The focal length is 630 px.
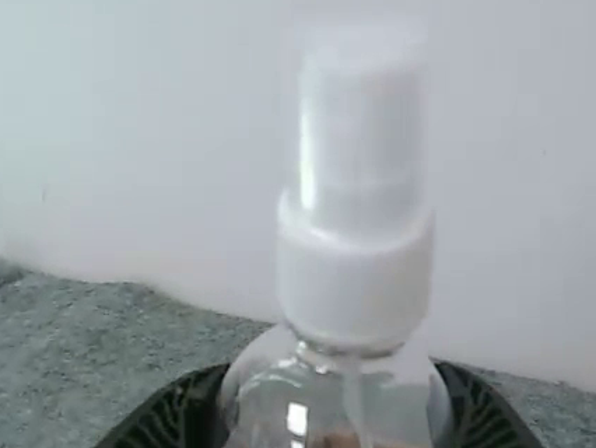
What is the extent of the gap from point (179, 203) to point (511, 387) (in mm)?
194

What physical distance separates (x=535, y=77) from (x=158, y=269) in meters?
0.232

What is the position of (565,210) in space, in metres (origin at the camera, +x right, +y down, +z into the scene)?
(0.110, -0.006, 0.256)

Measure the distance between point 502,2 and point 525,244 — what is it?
10.0cm

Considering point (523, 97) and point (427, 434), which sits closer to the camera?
point (427, 434)

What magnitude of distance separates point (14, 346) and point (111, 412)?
85 millimetres

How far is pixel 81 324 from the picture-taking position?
35.7 cm

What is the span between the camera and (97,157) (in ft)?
1.171

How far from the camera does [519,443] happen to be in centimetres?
9.6

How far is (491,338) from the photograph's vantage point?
29.6cm

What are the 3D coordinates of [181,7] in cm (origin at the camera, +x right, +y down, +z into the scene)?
(-5.3, -9.8, 29.4)

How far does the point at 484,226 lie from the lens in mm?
274

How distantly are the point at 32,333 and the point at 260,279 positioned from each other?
129mm

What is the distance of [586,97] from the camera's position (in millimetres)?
234

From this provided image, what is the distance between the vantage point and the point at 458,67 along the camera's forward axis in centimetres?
25.1

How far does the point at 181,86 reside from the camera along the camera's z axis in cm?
31.3

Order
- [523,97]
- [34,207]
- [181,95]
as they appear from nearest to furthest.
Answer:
[523,97]
[181,95]
[34,207]

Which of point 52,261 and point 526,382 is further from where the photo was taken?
point 52,261

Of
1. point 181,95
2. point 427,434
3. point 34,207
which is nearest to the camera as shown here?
point 427,434

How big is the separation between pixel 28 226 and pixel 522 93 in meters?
0.305

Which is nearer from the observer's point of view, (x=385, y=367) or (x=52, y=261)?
(x=385, y=367)

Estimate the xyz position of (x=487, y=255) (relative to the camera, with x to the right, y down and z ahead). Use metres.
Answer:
(0.085, 0.014, 0.279)

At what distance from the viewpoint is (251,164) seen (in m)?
0.314
